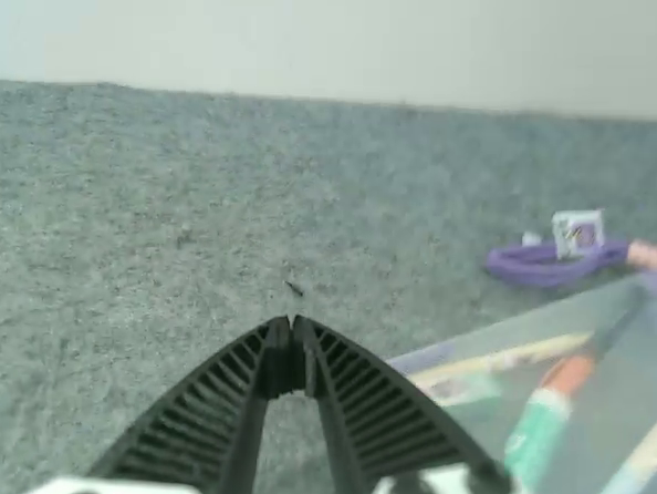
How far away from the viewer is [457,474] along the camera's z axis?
0.077 meters

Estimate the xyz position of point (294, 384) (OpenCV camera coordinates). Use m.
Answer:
(-0.008, 0.034, 0.125)

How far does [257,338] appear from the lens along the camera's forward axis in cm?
12.1

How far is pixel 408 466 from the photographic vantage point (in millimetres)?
82

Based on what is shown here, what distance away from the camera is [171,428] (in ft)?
0.296

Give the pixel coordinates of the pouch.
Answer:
(593, 424)

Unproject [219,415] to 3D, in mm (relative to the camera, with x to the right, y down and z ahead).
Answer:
(-21, 32, 95)

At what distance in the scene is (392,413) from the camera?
9.4 centimetres

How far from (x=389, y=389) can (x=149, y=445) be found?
45mm

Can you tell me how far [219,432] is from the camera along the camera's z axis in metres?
0.091

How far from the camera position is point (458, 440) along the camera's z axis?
0.085m

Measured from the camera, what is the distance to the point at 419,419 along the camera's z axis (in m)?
0.091
